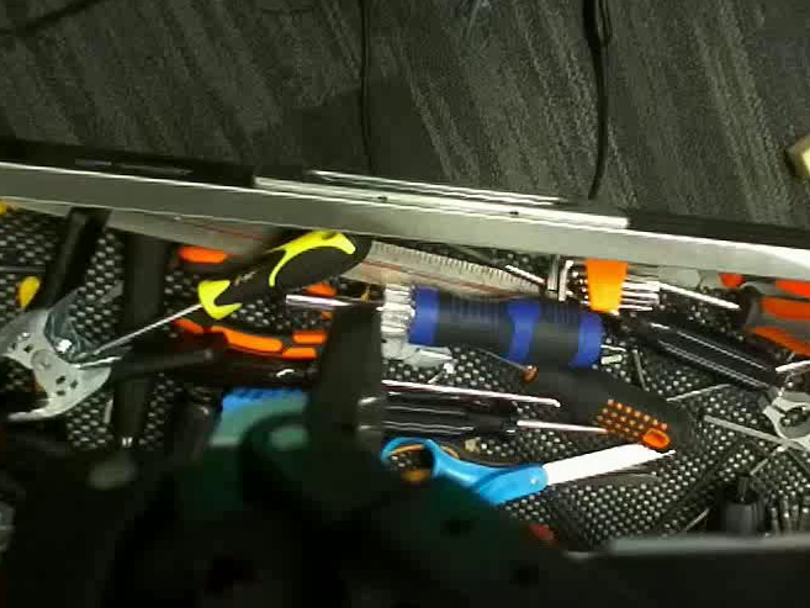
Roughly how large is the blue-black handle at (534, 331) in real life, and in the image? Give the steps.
Real size ≈ 11.8 cm
Opposite edges: (411, 308), (602, 344)
Size in pixels = sqrt((602 - 411)^2 + (344 - 308)^2) = 194 px
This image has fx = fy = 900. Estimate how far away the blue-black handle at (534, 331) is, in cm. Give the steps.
Distance = focal length * real size / size in pixels = 900 * 11.8 / 194 = 54.7 cm
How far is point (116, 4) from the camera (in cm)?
115.8
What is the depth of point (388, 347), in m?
0.53
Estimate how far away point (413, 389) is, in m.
0.55
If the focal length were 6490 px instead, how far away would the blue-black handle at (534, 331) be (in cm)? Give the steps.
Distance = focal length * real size / size in pixels = 6490 * 11.8 / 194 = 394.8 cm
